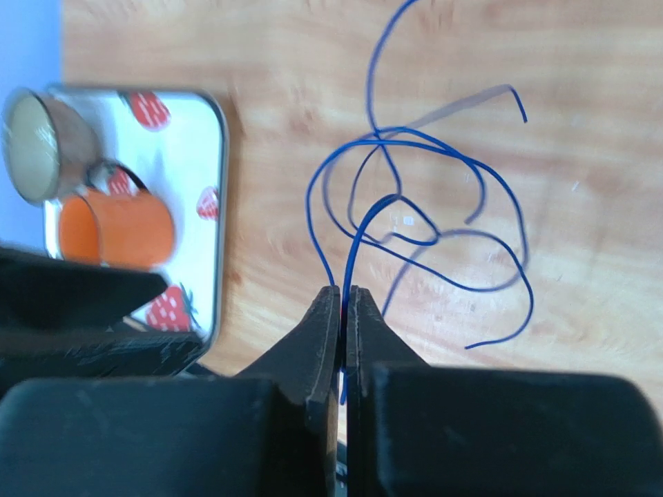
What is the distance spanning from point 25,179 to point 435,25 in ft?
1.66

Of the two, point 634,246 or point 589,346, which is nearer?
point 634,246

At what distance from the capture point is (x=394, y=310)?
1.160ft

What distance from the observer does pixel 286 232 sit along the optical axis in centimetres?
40.6

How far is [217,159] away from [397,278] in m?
0.21

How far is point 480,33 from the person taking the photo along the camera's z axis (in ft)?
0.95

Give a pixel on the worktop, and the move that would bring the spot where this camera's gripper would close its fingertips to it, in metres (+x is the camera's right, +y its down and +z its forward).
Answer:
(632, 124), offset (0.171, -0.088, 0.100)

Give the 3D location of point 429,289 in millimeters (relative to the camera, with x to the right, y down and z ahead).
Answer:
(74, 31, 334)

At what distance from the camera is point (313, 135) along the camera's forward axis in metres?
0.38

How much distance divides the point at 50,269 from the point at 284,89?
9.62 inches

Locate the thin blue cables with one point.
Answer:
(381, 134)

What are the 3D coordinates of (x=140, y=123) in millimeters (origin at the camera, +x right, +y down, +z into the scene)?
(-214, -140, 501)

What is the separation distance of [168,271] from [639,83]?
461 millimetres

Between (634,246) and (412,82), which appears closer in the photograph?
(634,246)

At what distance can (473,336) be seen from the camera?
32.0 cm

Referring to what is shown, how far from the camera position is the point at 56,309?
0.755ft

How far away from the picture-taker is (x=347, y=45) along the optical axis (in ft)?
1.14

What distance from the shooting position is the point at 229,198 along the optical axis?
1.449ft

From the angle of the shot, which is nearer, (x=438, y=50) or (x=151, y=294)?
(x=151, y=294)
